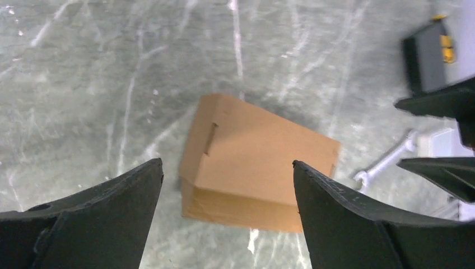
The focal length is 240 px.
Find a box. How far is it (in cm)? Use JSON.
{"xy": [245, 145], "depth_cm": 24.1}
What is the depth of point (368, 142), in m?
0.426
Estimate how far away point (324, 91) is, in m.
0.360
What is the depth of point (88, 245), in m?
0.076
